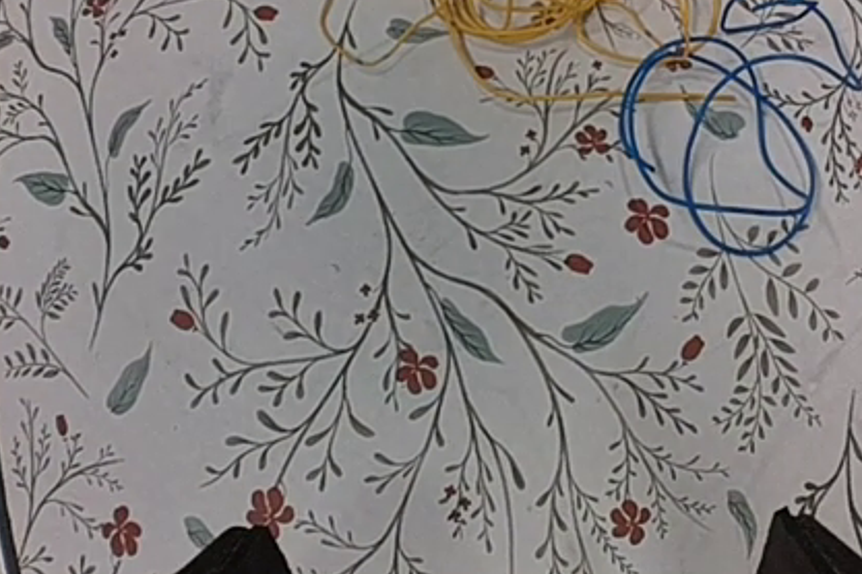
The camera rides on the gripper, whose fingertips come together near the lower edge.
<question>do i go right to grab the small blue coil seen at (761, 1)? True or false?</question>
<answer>True.</answer>
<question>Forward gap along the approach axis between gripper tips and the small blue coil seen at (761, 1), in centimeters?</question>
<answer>22.4cm.</answer>
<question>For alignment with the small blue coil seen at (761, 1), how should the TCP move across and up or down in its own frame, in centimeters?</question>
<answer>Right 10.6cm; up 4.7cm.</answer>
